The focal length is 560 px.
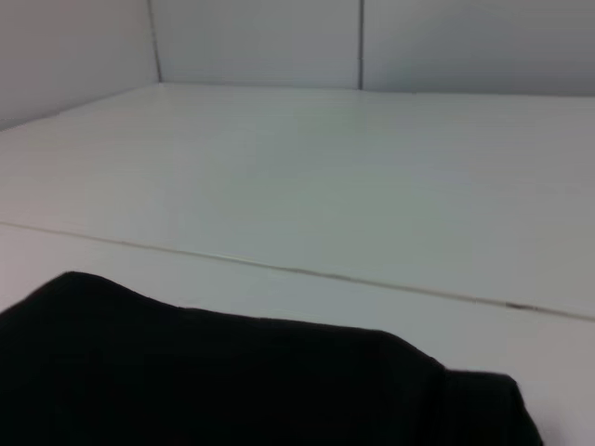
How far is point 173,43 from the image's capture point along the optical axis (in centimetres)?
101.5

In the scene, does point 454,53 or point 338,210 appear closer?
point 338,210

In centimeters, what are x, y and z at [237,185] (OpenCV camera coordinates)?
(-6.4, -3.9, 54.9)

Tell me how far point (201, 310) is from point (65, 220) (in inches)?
8.88

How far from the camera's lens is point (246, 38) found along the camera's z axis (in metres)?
0.95

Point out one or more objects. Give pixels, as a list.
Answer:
- shirt (232, 381)

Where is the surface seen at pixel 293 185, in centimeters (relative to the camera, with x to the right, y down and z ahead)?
(-1.0, -3.8, 53.9)

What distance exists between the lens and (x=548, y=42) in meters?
0.77

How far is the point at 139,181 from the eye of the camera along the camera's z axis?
0.57m

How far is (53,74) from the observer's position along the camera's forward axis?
35.02 inches

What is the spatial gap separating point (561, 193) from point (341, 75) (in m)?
0.51

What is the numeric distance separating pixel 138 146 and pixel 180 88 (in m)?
0.37

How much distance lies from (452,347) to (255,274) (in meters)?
0.14

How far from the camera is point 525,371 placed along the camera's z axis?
27.3 centimetres

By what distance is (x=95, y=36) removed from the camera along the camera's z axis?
936 millimetres

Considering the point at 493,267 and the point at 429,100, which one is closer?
the point at 493,267

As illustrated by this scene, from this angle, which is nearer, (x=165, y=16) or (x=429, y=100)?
(x=429, y=100)

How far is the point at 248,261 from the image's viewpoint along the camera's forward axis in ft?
1.31
